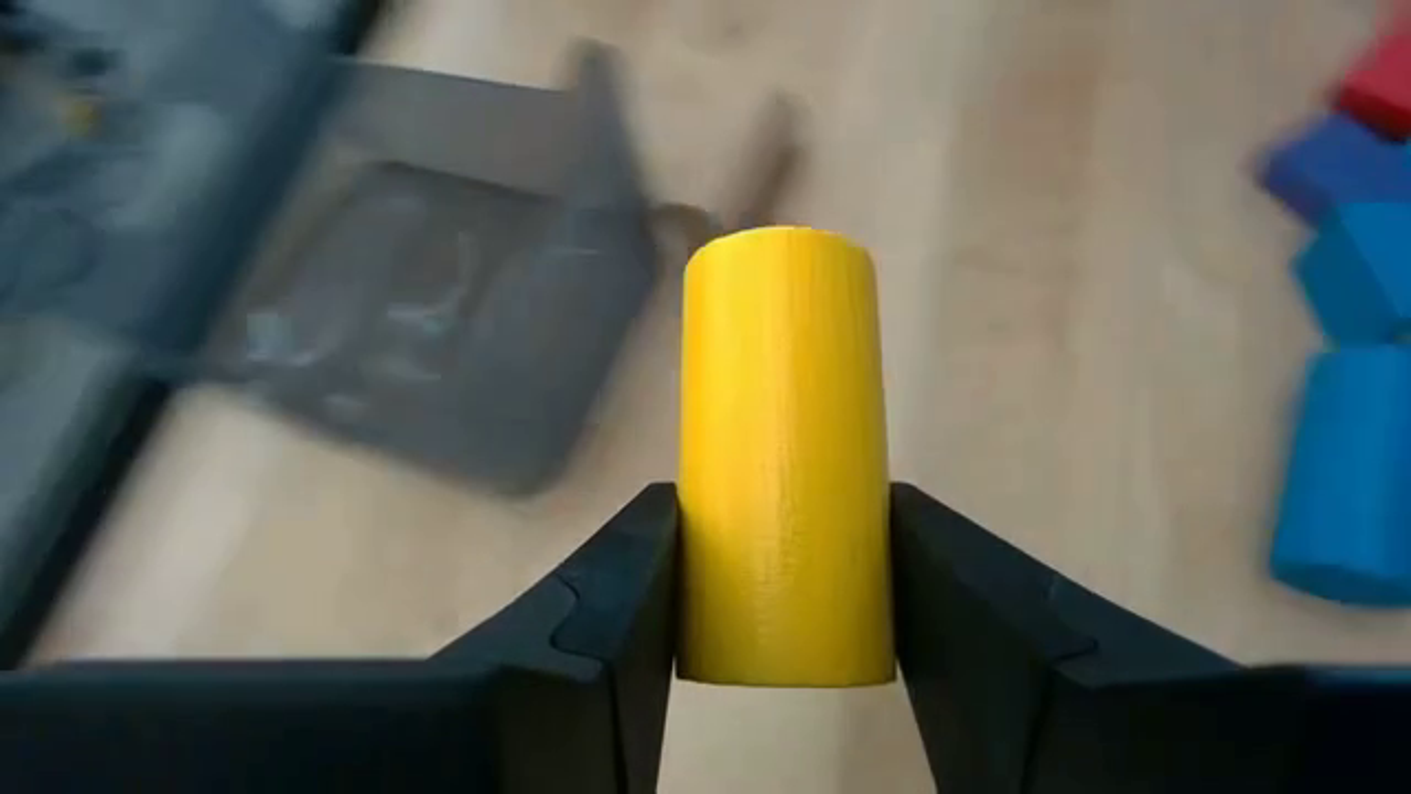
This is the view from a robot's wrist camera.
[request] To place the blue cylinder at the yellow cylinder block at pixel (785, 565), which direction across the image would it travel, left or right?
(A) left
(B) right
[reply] A
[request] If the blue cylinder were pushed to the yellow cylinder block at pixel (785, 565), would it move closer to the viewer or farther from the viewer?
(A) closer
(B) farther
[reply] A
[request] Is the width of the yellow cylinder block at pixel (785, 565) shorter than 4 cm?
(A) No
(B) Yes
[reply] B
